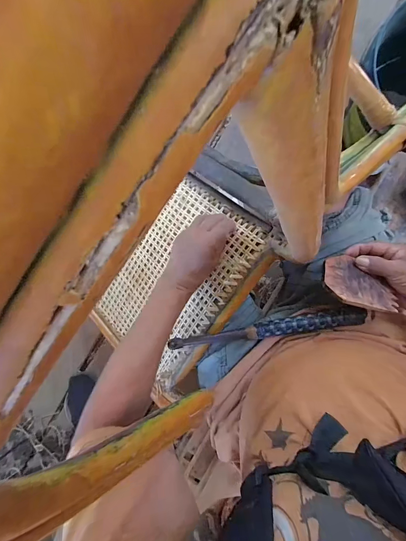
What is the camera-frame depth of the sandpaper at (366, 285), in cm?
36.8
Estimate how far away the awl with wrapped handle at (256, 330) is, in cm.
42.2
